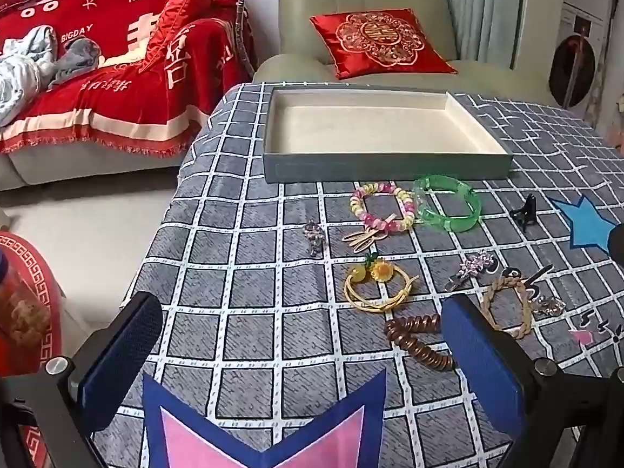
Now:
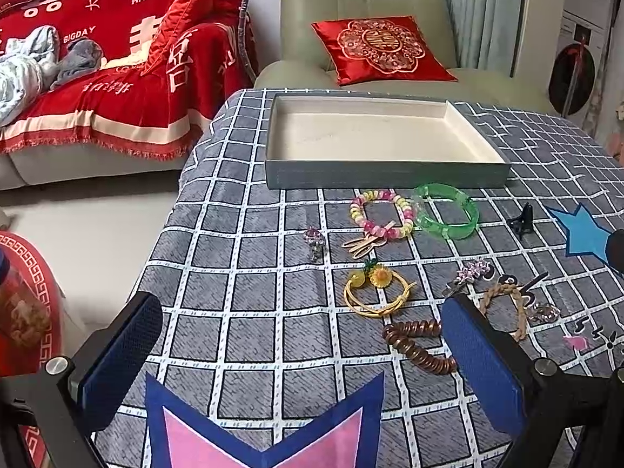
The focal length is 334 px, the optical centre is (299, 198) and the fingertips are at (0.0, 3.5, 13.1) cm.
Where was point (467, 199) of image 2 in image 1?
[469, 191]
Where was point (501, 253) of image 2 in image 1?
[504, 246]
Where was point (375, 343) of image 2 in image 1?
[376, 339]
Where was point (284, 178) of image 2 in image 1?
[283, 171]
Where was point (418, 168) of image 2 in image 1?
[419, 160]
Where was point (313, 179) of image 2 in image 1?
[312, 172]
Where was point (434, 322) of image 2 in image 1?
[437, 317]
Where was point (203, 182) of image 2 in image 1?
[200, 177]
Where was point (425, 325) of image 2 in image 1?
[427, 320]
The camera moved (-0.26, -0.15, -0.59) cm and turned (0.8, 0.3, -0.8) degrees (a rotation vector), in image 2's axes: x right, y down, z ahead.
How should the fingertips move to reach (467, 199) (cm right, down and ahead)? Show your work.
Same point in image 1: (469, 191)
Lens distortion: too large to triangulate
Depth by eye ≈ 32.4 cm
Right of the camera ≈ 17.8 cm
Down from the camera ≈ 0.1 cm
Offset = (right, down, depth) - fingertips = (17.8, 0.1, 32.4) - (0.0, 3.5, 13.1) = (17.8, -3.4, 19.3) cm
Would closing now pinch that exact spot? no
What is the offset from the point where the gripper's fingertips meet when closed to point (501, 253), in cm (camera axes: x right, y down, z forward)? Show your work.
Same point in image 1: (504, 246)
Lens distortion: too large to triangulate
Depth by eye ≈ 27.2 cm
Right of the camera ≈ 19.0 cm
Down from the camera ≈ 5.2 cm
Offset = (right, down, depth) - fingertips = (19.0, 5.2, 27.2) - (0.0, 3.5, 13.1) = (19.0, 1.7, 14.1) cm
Would closing now pinch that exact spot? no
